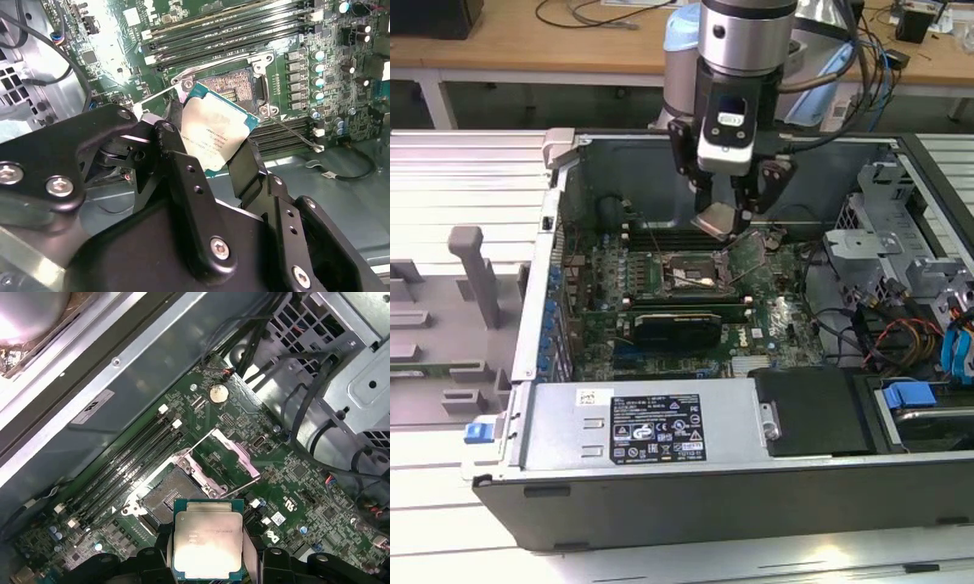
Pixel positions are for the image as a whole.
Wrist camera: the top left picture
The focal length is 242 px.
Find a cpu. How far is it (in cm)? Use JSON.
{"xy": [213, 131], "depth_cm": 14.4}
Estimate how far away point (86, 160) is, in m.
0.09
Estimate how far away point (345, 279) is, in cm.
8.3
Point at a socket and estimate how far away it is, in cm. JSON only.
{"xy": [228, 84], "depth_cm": 24.4}
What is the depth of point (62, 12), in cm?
21.5
